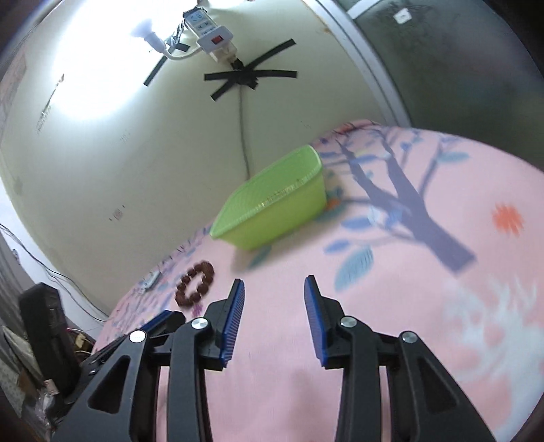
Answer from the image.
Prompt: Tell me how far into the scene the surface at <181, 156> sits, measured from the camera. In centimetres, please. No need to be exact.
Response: The z-distance from the camera to the surface at <181, 156> is 45 centimetres.

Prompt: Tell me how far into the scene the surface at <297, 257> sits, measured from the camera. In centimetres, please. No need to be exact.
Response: The z-distance from the camera to the surface at <297, 257> is 22 centimetres.

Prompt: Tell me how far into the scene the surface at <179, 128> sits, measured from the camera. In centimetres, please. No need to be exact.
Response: The z-distance from the camera to the surface at <179, 128> is 41 centimetres.

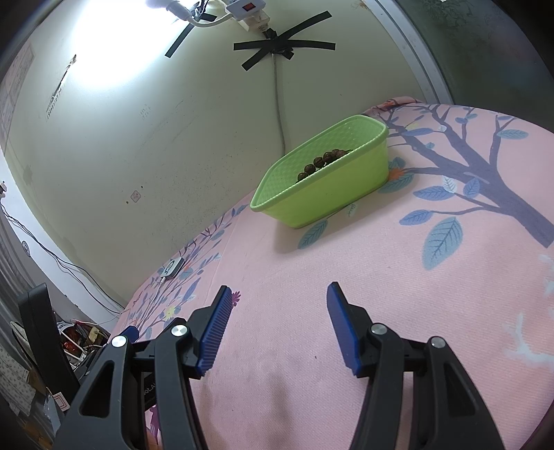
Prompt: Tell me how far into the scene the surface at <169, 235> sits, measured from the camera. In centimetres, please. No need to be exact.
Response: The z-distance from the camera to the surface at <169, 235> is 55 centimetres.

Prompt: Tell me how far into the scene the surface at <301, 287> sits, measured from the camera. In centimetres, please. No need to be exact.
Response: The z-distance from the camera to the surface at <301, 287> is 18 centimetres.

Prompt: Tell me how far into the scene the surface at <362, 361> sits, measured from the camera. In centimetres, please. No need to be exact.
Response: The z-distance from the camera to the surface at <362, 361> is 6 centimetres.

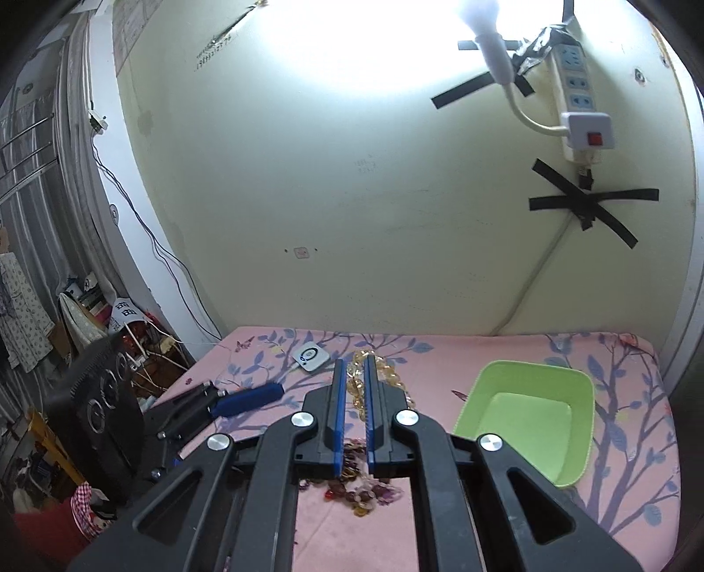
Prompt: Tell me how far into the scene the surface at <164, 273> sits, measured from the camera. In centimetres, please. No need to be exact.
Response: The z-distance from the camera to the surface at <164, 273> is 75 centimetres.

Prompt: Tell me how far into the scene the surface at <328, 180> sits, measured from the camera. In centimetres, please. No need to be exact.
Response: The z-distance from the camera to the surface at <328, 180> is 41 centimetres.

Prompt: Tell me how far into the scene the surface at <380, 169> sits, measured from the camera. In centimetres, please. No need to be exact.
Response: The z-distance from the camera to the surface at <380, 169> is 37 centimetres.

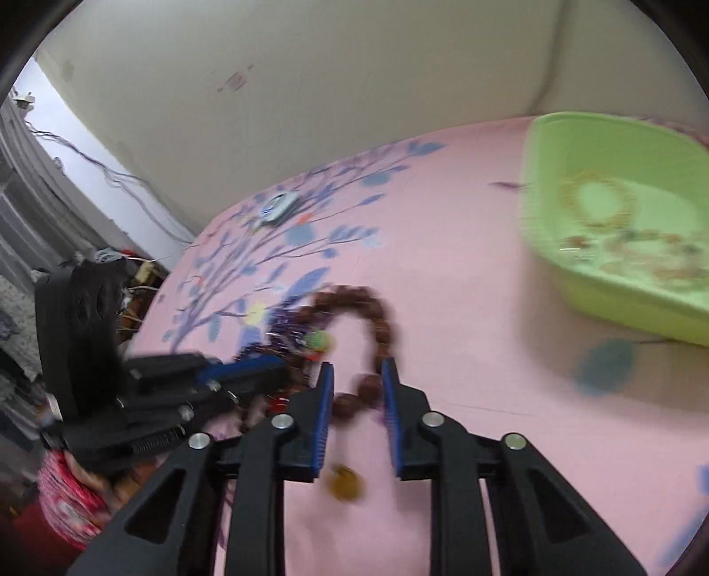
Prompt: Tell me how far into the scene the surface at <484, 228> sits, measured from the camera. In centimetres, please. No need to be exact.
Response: The z-distance from the camera to the surface at <484, 228> is 18 centimetres.

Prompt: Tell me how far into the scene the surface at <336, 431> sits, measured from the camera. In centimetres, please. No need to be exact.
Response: The z-distance from the camera to the surface at <336, 431> is 15 centimetres.

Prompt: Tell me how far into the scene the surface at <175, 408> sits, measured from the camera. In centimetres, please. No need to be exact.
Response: The z-distance from the camera to the surface at <175, 408> is 11 centimetres.

